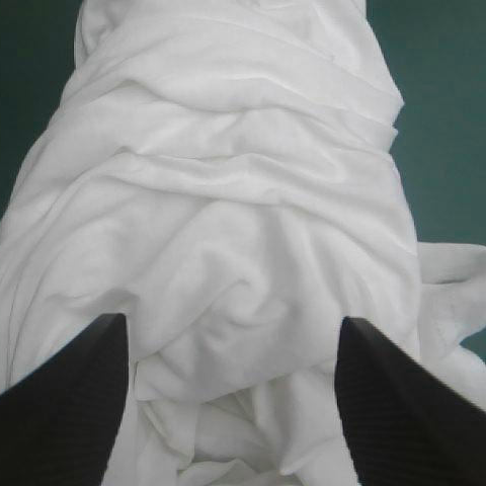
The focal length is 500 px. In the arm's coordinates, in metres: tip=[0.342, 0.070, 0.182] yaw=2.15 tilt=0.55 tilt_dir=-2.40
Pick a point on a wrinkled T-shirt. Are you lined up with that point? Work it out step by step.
Wrinkled T-shirt: pixel (228, 222)
Spot straight below the gripper: (246, 337)
Gap right in the image ≈ -0.008 m
Gap up in the image ≈ 0.045 m
Image right, in the arm's axes = (cos(yaw), sin(yaw)) = (cos(2.15), sin(2.15)) = (-0.547, 0.837)
Image up, in the arm's axes = (-sin(yaw), cos(yaw)) = (-0.837, -0.547)
Move = gap right · image right + gap up · image up = -0.008 · (-0.547, 0.837) + 0.045 · (-0.837, -0.547) = (-0.033, -0.031) m
New position = tip + move = (0.342, 0.070) + (-0.033, -0.031) = (0.309, 0.039) m
Length of the move = √((-0.033)² + (-0.031)²) = 0.045 m
Lined up (within 0.02 m)? 0.045 ≥ 0.02, so no
